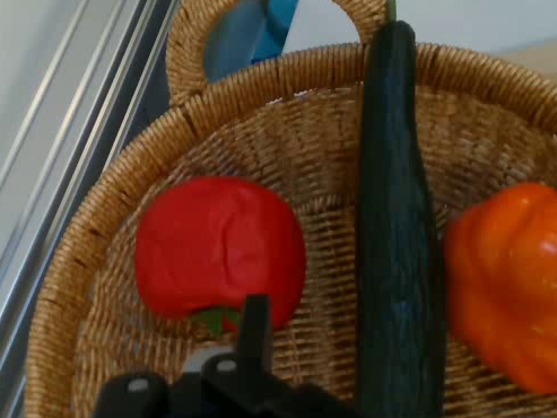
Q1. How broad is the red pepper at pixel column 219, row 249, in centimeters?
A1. 7.4 cm

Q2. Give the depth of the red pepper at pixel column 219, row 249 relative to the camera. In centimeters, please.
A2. 28.2 cm

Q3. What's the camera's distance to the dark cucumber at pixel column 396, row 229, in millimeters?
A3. 264 mm

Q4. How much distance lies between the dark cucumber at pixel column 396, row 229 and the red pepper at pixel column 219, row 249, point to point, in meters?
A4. 0.073 m

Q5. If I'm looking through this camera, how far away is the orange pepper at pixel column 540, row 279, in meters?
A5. 0.241 m

